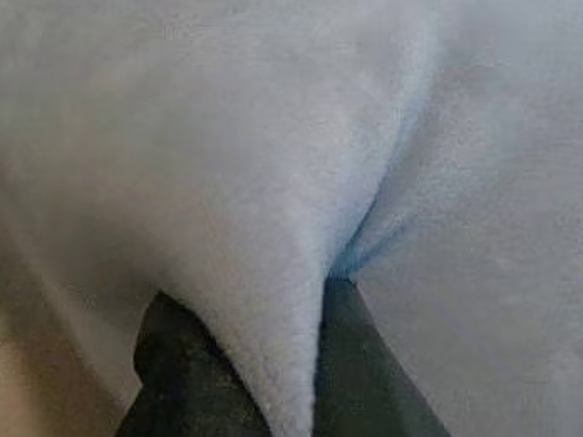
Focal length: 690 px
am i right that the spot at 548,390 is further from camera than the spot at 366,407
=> Yep
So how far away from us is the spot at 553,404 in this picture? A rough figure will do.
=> 97 mm
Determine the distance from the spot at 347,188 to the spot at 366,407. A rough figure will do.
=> 30 mm
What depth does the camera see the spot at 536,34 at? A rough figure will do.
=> 135 mm
